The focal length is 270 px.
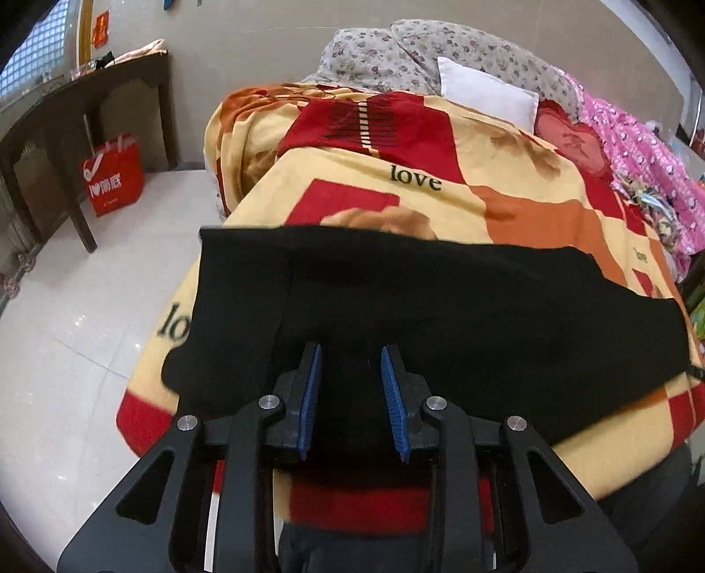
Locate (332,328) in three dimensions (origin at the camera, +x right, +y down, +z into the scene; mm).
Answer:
(-8, 19, 127)

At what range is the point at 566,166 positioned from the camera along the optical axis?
31.2cm

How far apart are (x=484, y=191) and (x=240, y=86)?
1.385 metres

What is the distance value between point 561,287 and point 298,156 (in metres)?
0.293

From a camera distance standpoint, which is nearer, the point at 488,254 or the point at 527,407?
the point at 527,407

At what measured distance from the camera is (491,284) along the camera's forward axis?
0.142 meters

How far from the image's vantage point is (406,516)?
8.4cm

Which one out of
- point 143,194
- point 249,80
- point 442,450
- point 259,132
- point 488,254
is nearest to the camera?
point 442,450

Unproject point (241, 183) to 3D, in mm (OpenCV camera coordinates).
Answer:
(-187, -181, 421)

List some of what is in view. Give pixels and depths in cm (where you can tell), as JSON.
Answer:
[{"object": "white pillow", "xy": [485, 94], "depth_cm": 64.8}, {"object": "flowered grey quilt", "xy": [397, 52]}, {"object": "pink patterned cover", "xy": [638, 145]}, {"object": "dark wooden table", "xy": [88, 115]}, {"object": "red bag", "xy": [116, 176]}]

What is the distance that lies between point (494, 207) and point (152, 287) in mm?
977

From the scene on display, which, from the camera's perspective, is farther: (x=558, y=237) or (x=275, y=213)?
(x=558, y=237)

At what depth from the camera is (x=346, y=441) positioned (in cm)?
10.0

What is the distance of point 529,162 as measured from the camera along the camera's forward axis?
31.3cm

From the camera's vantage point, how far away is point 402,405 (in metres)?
0.076

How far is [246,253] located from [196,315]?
0.144 ft

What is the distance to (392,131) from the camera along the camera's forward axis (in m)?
0.331

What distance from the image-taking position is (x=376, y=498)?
9.0 cm
